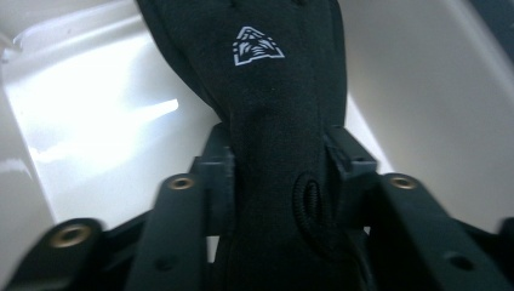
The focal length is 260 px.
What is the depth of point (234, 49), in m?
0.10
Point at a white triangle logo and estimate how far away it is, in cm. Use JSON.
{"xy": [256, 46], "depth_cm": 9.6}
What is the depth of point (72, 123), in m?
0.17
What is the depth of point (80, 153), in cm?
16.7
